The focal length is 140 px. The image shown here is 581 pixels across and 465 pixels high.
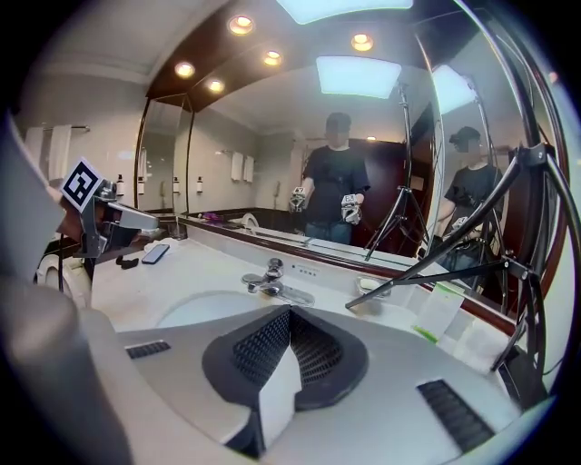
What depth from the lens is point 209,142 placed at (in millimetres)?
1228

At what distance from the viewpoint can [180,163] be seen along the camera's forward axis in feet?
3.402

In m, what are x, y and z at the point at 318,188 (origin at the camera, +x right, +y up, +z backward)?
(0.209, 0.355, -1.051)

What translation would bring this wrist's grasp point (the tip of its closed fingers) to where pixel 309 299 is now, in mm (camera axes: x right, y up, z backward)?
(60, -153, -293)

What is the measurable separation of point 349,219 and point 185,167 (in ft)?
5.109

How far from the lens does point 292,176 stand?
2.018 metres

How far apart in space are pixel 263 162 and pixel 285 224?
104.2 centimetres

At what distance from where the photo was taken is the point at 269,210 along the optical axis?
2123mm

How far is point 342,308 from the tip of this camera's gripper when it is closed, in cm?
35.0

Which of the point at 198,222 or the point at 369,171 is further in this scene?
the point at 369,171

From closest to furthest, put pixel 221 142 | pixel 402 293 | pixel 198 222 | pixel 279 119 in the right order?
pixel 402 293 → pixel 198 222 → pixel 221 142 → pixel 279 119

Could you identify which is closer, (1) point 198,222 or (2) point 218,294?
(2) point 218,294

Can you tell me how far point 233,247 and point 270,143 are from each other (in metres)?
1.929

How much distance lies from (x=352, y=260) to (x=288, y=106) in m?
1.945

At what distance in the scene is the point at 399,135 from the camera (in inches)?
50.96

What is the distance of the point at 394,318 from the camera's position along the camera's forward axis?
30.8 centimetres

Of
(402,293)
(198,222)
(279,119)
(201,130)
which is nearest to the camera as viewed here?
(402,293)

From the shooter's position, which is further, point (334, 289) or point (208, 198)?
point (208, 198)

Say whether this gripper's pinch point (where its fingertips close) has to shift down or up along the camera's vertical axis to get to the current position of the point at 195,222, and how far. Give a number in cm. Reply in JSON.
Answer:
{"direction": "up", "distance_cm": 11.3}

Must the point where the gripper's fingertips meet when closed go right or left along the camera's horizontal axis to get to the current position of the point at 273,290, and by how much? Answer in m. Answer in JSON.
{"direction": "left", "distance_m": 0.051}

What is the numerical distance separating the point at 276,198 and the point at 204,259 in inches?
63.71

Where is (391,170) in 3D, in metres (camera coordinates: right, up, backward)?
(1.248, 0.784, -1.403)

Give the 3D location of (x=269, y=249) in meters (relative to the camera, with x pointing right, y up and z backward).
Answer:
(-0.087, -0.063, -0.516)

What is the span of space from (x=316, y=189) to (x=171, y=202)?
138.7 cm

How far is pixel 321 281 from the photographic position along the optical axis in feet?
1.497

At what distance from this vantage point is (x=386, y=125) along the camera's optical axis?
1308 mm

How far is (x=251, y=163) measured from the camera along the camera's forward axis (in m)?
1.772
